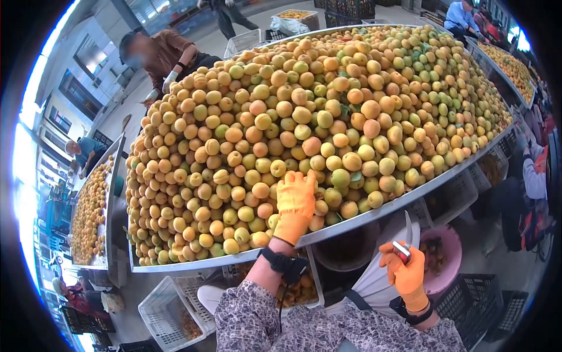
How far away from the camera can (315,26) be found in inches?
59.19

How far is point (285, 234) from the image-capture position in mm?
336

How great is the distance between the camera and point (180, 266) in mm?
440

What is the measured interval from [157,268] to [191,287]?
34.3cm

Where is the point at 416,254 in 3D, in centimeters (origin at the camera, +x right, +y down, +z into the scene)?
(21.5, 13.1, 22.1)

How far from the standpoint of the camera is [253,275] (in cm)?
31.0

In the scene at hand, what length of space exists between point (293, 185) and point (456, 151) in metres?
0.54

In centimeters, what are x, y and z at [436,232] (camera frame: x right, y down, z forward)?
(72.0, 27.8, 61.4)

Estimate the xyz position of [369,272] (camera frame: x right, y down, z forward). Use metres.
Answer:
(0.232, 0.273, 0.416)

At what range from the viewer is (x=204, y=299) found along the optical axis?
1.388 feet

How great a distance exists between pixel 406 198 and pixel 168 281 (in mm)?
1021

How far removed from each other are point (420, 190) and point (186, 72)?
138.9 centimetres

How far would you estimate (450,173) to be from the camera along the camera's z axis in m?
0.37

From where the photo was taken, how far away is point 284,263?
32.9 cm

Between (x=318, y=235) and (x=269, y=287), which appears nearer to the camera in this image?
(x=269, y=287)

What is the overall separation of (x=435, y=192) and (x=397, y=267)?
2.376ft

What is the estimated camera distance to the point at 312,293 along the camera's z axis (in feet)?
1.88

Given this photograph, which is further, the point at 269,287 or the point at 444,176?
the point at 444,176

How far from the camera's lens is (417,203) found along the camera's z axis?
583 mm

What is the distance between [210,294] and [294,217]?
0.40 m
